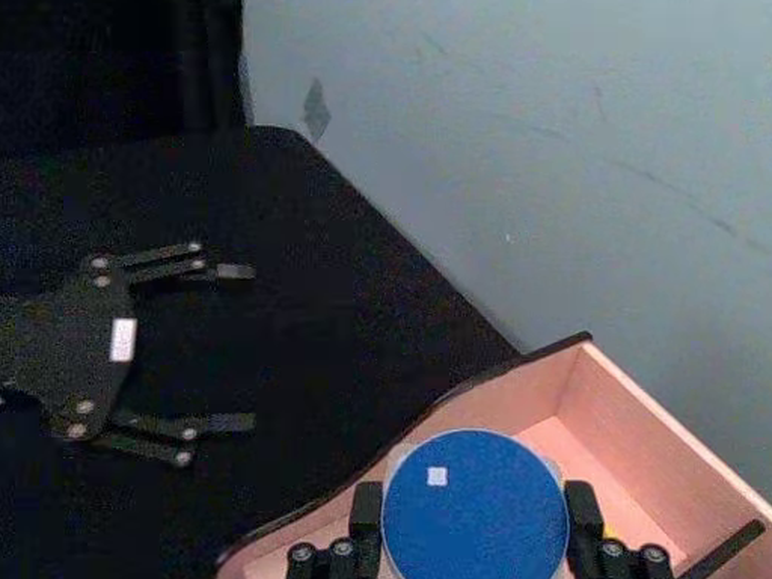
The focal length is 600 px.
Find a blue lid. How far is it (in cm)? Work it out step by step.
Pixel: (474, 508)
Edge pixels: (396, 470), (553, 575)
Span in the image = √((553 - 396)² + (575 - 470)²) = 189 px
Actual span ≈ 4.7 cm
Depth = focal length × actual span / span in the image = 600 × 4.7 / 189 = 14.9 cm
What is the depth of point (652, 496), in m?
0.275
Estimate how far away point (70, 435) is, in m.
0.233
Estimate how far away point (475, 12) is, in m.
0.413
